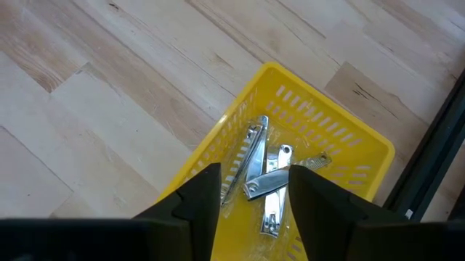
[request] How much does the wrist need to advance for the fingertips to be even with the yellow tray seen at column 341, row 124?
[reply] 6.8 cm.
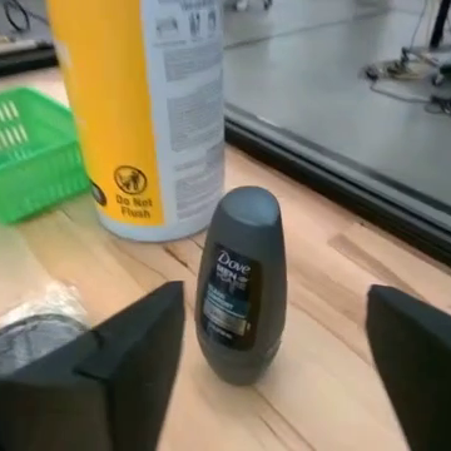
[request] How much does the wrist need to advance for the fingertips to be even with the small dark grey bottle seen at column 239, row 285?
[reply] 6.7 cm.
